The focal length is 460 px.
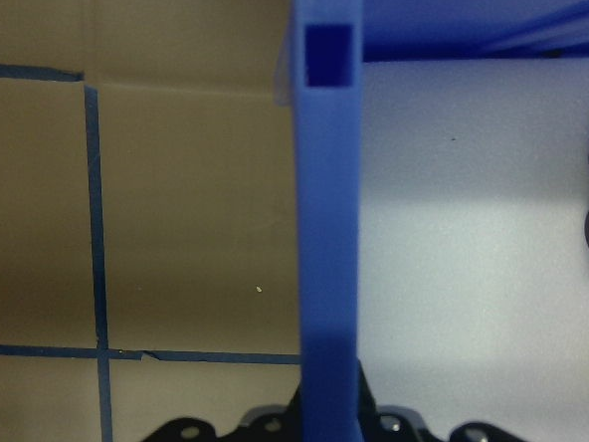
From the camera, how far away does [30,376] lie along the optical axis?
418 millimetres

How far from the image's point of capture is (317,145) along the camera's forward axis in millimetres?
92

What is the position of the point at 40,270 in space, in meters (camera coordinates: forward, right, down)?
(0.395, -0.217, 0.042)

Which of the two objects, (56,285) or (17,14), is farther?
(56,285)

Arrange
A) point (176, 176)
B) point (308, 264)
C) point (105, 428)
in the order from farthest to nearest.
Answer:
point (105, 428) > point (176, 176) > point (308, 264)

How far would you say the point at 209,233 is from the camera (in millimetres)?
393

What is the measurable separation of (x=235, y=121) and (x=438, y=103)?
6.18 inches

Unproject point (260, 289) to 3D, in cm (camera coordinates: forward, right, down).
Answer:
(40.7, -3.0, 6.0)

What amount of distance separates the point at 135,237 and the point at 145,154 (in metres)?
0.07

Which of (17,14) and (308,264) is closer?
(308,264)

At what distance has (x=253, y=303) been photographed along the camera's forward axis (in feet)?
1.34

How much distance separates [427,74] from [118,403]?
387mm

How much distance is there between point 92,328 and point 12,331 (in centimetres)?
7.0

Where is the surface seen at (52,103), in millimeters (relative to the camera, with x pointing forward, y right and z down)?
(363, -191, -93)

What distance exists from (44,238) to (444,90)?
0.34 meters

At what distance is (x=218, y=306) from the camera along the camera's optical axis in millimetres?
409

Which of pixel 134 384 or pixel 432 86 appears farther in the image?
pixel 134 384

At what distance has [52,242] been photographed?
1.277ft

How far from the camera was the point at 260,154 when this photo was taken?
0.38m

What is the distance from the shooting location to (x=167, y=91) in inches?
14.33

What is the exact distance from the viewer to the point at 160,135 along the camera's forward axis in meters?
0.37

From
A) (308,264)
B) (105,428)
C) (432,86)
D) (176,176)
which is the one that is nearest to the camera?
(308,264)

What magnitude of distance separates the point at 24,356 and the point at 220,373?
0.574ft
